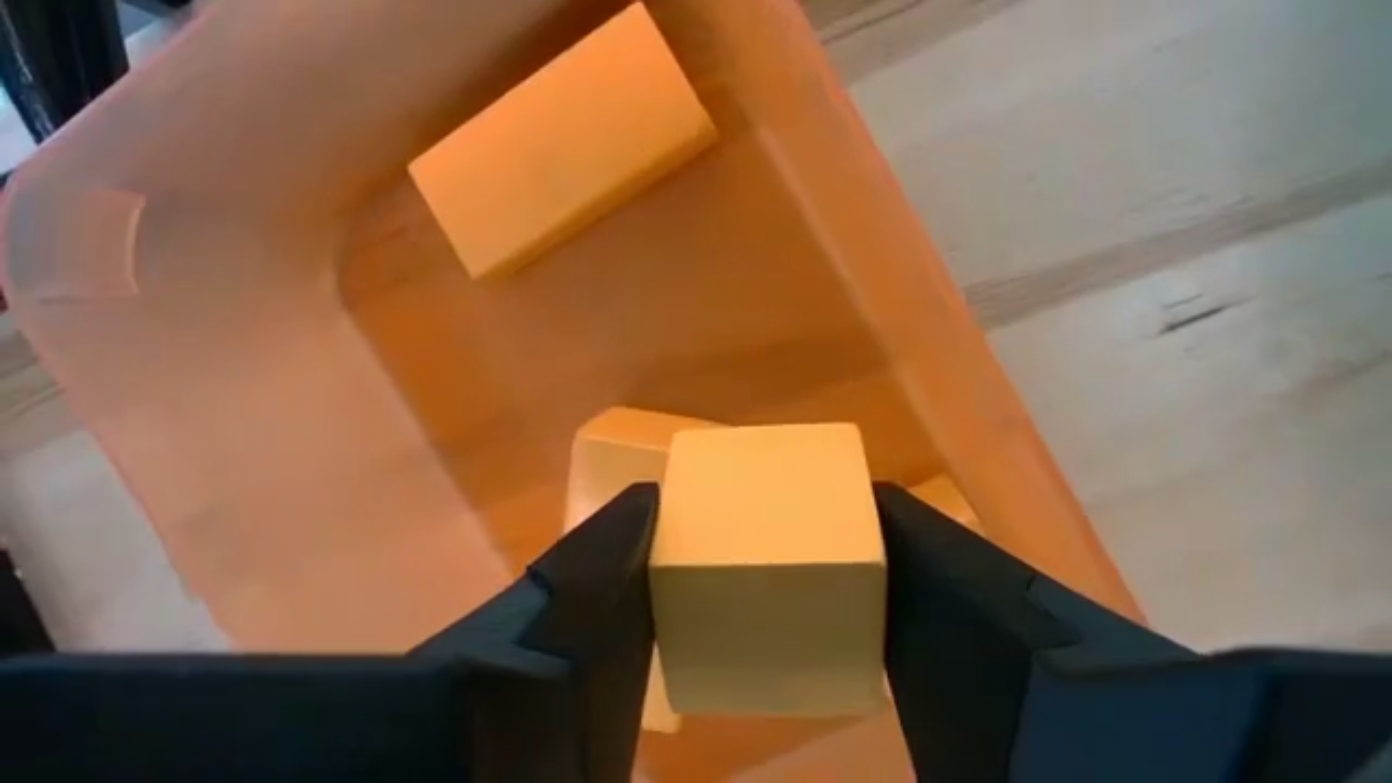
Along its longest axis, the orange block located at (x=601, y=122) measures 6.0 centimetres.
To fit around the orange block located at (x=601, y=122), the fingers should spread 3.0 centimetres.
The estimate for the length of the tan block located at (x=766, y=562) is 3.9 centimetres.
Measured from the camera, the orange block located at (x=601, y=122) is 14.2 centimetres away.
